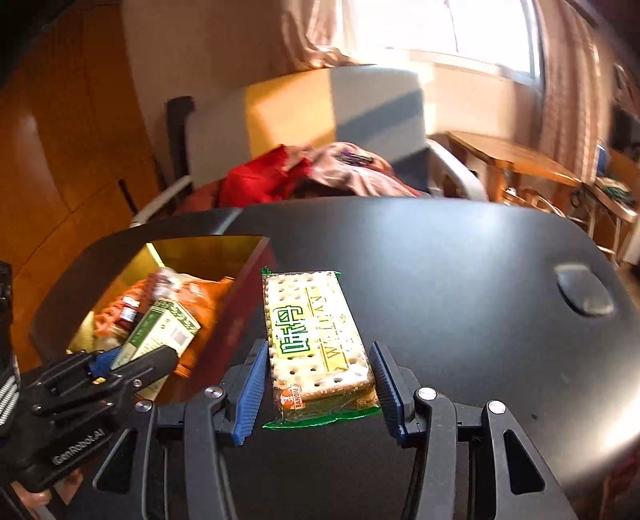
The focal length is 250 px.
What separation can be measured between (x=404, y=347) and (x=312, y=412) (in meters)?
0.16

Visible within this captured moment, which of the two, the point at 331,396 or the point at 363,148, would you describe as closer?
the point at 331,396

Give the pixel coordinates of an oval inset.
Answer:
(584, 291)

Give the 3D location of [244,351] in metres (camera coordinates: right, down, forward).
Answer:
(-0.083, 0.079, 0.258)

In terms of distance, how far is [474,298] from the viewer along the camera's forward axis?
26.3 centimetres

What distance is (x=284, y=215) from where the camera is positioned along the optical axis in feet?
1.58

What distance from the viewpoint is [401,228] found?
391 mm

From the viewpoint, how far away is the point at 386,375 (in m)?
0.09

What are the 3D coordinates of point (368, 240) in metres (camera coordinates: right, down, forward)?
(0.077, -0.062, 0.379)

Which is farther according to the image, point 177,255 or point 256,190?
point 256,190

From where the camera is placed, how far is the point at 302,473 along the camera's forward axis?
0.16 metres

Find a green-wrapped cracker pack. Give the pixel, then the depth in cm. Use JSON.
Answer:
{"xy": [315, 340], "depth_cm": 11.8}

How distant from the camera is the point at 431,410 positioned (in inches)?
2.64

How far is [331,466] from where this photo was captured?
16.1cm

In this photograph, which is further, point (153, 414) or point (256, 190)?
point (256, 190)

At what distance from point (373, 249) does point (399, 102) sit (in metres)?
0.79

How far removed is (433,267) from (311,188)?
0.45 m

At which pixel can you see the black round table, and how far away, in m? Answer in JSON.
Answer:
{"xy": [459, 280], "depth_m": 0.289}

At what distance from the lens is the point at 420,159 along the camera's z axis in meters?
0.85

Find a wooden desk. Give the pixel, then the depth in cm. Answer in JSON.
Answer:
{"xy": [508, 156], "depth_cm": 62.6}

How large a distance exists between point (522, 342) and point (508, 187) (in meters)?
0.99
